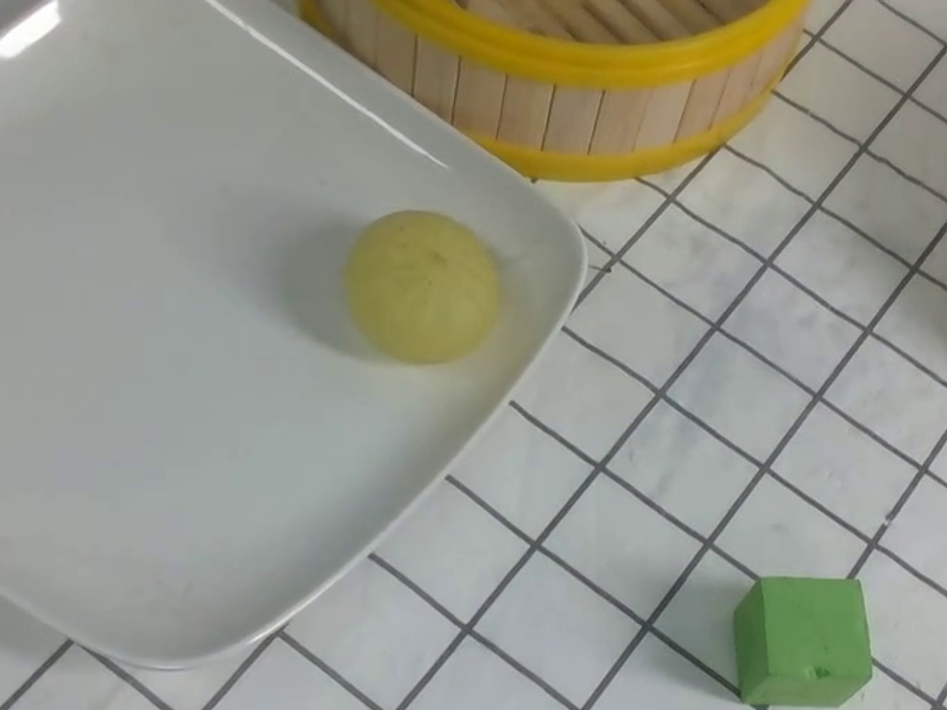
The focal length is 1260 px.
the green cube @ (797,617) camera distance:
0.404 m.
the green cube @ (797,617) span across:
0.043 m.
